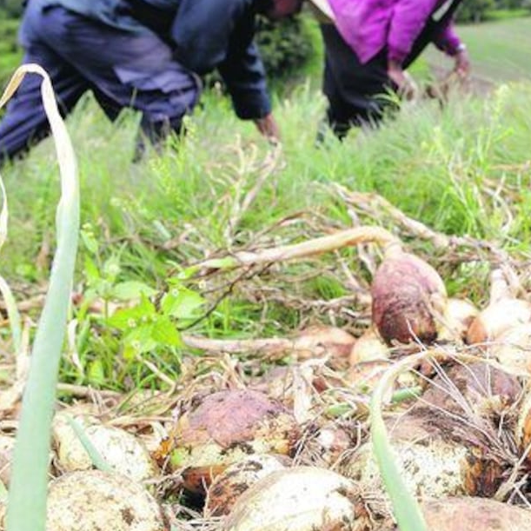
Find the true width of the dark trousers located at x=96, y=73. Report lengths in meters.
0.48

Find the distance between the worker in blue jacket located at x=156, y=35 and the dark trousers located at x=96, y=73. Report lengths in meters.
0.24

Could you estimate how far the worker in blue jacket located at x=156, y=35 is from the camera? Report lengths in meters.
4.06

